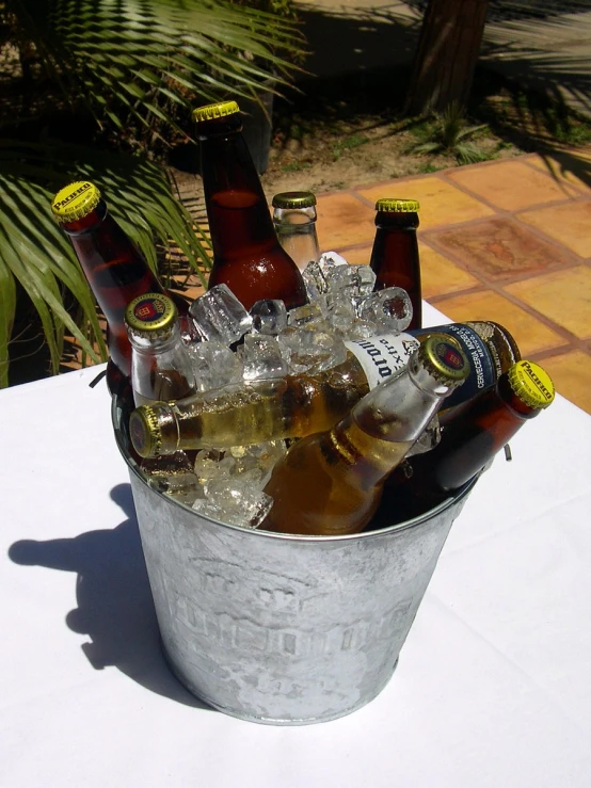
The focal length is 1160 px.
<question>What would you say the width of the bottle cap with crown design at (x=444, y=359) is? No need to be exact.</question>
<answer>The physical width of the bottle cap with crown design at (x=444, y=359) comes out to 3 cm.</answer>
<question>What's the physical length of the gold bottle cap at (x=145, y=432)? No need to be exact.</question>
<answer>At its longest, the gold bottle cap at (x=145, y=432) measures roughly 3 cm.</answer>
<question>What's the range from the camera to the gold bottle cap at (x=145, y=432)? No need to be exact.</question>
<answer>Seen from the camera, the gold bottle cap at (x=145, y=432) lies at a depth of 63 cm.</answer>
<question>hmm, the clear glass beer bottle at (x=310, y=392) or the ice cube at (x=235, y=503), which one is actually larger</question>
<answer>Between the clear glass beer bottle at (x=310, y=392) and the ice cube at (x=235, y=503), the one that would be longer end to end is the clear glass beer bottle.</answer>
